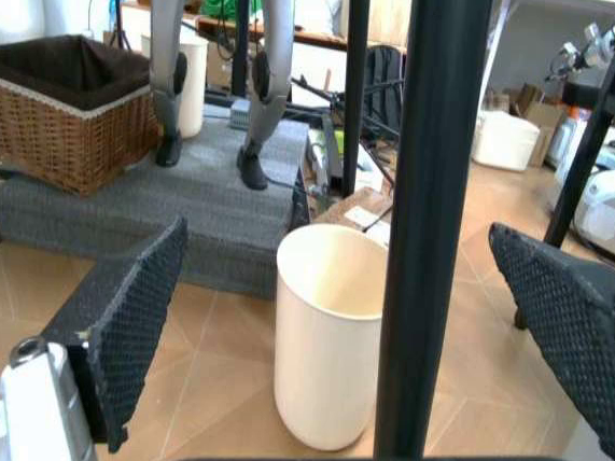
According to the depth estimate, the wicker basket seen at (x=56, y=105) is 0.84 m from the camera.
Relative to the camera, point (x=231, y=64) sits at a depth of 1.98 m.
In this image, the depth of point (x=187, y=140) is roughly 1.34 m.
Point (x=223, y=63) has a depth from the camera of 2.00 m.
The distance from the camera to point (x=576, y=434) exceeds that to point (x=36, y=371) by 0.71 m.
